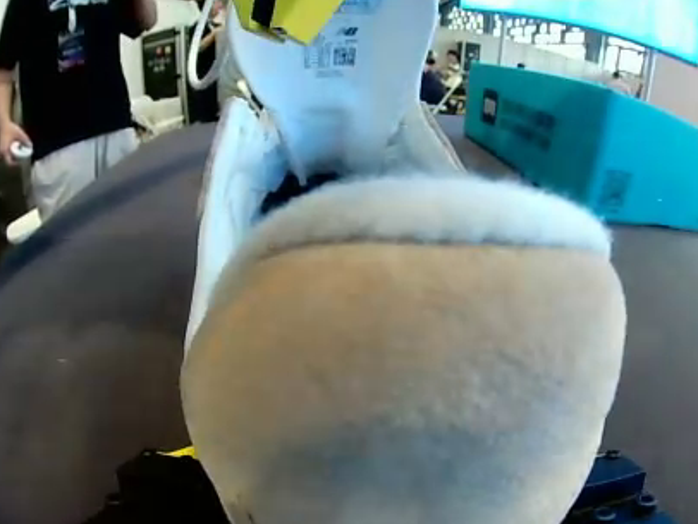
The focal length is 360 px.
Query: How far apart, point to point, are the spot at 148,184 and the spot at 652,74, in centimeters? Use a full sentence.
Result: The distance of the spot at 148,184 from the spot at 652,74 is about 167.7 cm.
Query: Give the depth of the spot at 131,420 relative to the camera. (in centimeters) Use a full sentence.
Result: The camera is separated from the spot at 131,420 by 13.6 cm.
Query: whether the spot at 585,103 is farther from the viewer than the spot at 635,380
Return a boolean.
Result: True
Query: what depth is the spot at 215,38 at
(in centimeters) Use a full sentence.
Result: From the viewpoint of this photo, the spot at 215,38 is 257.1 cm away.
Query: What's the distance from my viewpoint to the spot at 148,184, in centimeters? Use a full sentence.
Result: The camera is separated from the spot at 148,184 by 41.8 cm.
Query: Tell me the distance between the spot at 215,38 and the spot at 196,176. (in centimeters) Use a full sentence.
Result: Between the spot at 215,38 and the spot at 196,176, the distance is 300.4 cm.
Query: Determine the distance from the spot at 131,420 to the spot at 585,103. (in centimeters) Use a full sentence.
Result: The spot at 585,103 lies at a distance from the spot at 131,420 of about 43.1 cm.
